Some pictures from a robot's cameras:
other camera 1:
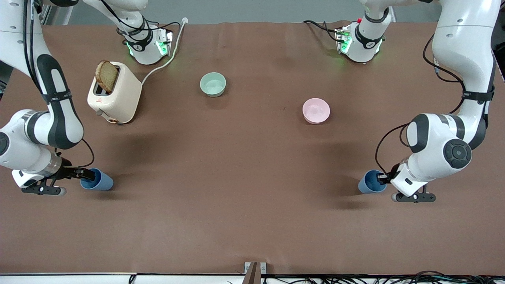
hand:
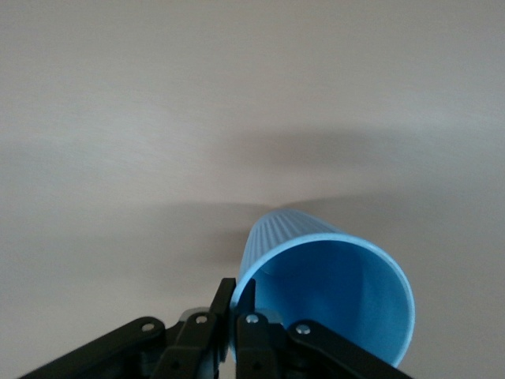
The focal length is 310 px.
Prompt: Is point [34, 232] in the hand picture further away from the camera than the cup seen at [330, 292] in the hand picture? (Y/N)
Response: Y.

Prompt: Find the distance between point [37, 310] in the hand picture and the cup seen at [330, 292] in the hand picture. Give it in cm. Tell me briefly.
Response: Just about 24.8 cm.

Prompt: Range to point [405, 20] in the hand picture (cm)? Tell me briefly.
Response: 24.0 cm or so.

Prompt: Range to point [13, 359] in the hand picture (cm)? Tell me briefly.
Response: Depth: 26.8 cm.

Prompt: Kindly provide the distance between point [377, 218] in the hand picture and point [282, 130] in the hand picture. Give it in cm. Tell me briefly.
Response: About 11.2 cm apart.

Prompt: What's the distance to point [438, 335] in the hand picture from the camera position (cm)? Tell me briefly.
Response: 28.3 cm from the camera.

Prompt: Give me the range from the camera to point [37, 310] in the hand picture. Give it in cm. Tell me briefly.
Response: 26.2 cm or so.

